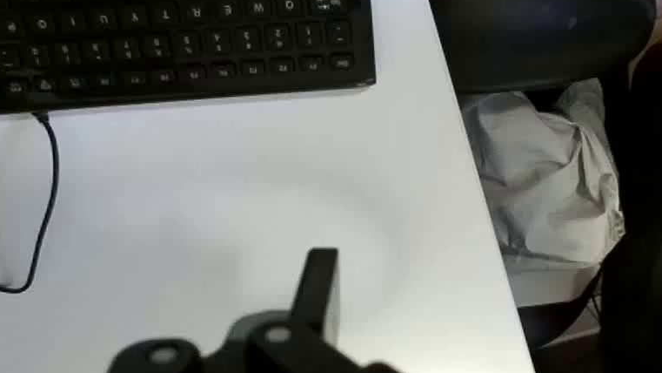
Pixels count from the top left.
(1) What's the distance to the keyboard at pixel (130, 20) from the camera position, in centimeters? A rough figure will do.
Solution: Looks like 41cm.
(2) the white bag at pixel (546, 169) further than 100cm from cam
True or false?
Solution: False
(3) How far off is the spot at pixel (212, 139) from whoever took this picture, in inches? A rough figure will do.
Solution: It's roughly 18in from the lens.
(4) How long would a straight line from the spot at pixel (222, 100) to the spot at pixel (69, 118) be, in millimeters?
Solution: Looks like 106mm.
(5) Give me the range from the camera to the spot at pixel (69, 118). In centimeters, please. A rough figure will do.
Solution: The depth is 46cm.
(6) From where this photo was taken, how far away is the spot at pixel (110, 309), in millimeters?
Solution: Roughly 530mm.
